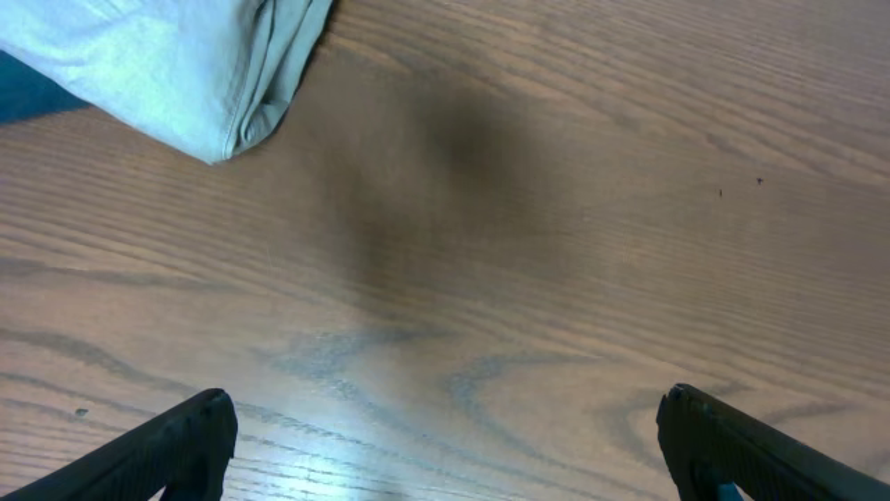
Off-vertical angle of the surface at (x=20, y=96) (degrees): 8
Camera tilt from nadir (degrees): 13
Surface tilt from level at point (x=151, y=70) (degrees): 18
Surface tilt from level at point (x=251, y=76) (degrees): 55
